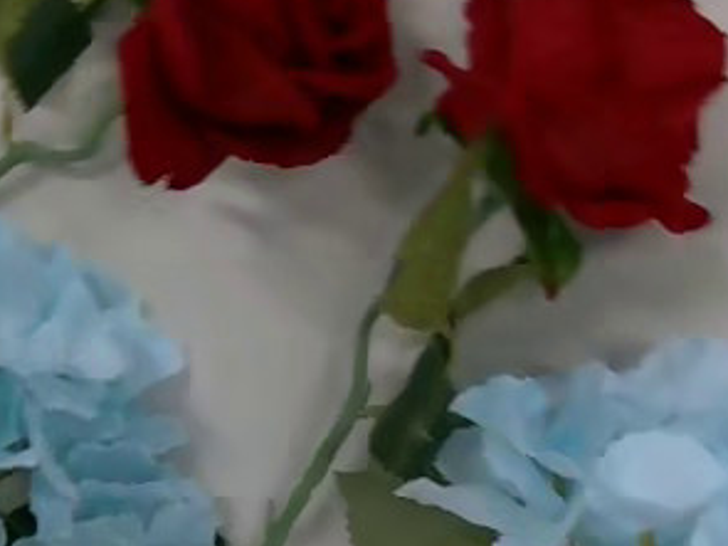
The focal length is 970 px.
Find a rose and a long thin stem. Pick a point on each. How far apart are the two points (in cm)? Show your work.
Rose: at (270, 18), depth ~ 24.9 cm
Long thin stem: at (359, 384), depth ~ 31.7 cm
Difference in the image plane ~ 9.9 cm
Depth difference = 31.7 - 24.9 = 6.8 cm
Total distance = sqrt(difference in the image plane**2 + depth difference**2) = sqrt(9.9**2 + 6.8**2) = 12.0 cm
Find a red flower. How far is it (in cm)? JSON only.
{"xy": [593, 87], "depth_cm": 23.1}
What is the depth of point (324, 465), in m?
0.311
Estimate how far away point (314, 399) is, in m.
0.325
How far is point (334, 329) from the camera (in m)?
0.321
